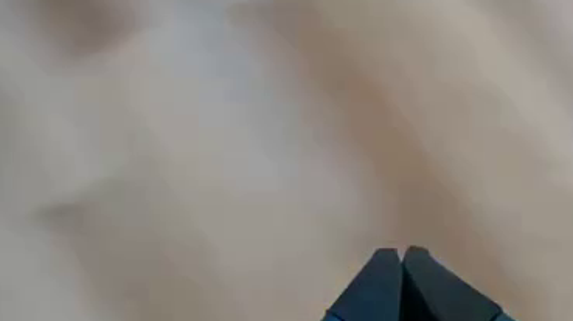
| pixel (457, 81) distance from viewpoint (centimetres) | 22.0 |
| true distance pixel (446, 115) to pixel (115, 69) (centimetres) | 15.0 |
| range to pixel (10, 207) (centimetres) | 23.4 |
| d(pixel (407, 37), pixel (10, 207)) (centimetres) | 18.9 |
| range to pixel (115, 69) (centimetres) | 24.1 |
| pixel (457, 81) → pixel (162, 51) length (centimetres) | 13.4 |
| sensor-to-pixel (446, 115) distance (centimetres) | 21.8 |
